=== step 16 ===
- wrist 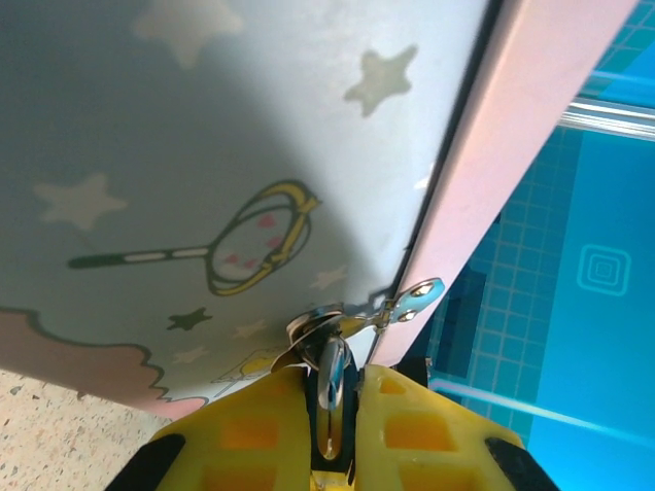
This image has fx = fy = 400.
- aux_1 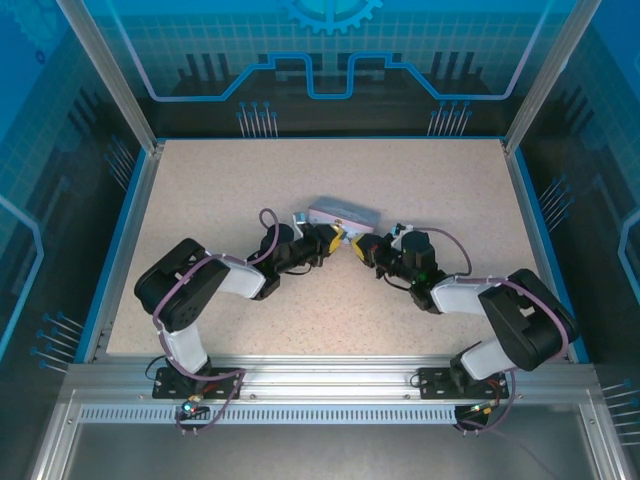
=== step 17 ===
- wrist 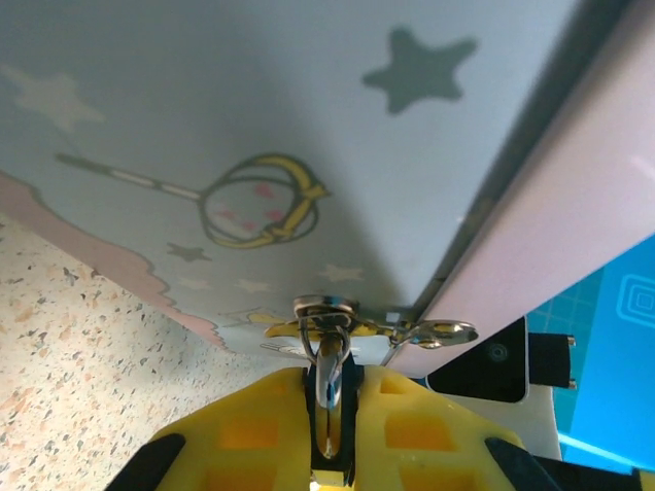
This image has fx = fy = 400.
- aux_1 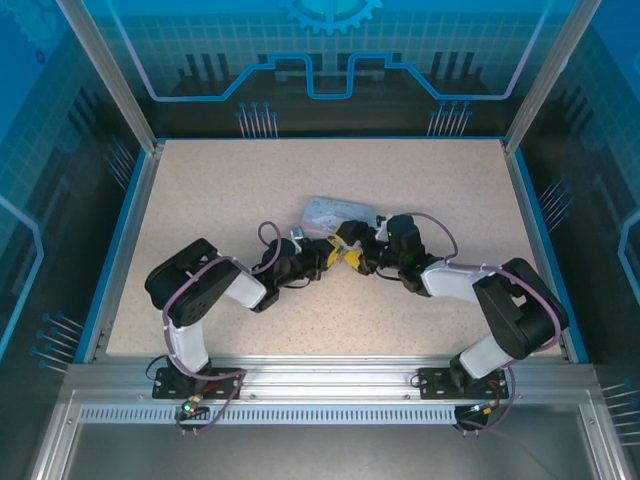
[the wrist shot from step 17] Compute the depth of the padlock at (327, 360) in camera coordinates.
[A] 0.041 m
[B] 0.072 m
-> [B]
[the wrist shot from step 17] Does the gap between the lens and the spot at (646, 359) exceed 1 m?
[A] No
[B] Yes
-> [A]
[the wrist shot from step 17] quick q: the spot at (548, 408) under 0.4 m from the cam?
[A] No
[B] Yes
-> [B]
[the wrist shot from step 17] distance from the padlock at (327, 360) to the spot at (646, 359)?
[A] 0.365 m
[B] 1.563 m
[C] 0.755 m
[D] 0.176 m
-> [C]
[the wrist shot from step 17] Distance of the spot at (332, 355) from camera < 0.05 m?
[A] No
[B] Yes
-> [A]
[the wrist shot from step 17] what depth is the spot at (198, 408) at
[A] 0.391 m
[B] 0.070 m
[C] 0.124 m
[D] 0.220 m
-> [D]
